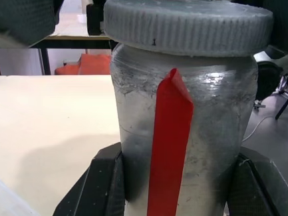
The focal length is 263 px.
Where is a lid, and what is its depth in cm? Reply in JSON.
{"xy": [189, 23], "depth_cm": 5.8}
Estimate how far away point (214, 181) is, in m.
0.079
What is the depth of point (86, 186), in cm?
6.9
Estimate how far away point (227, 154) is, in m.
0.076
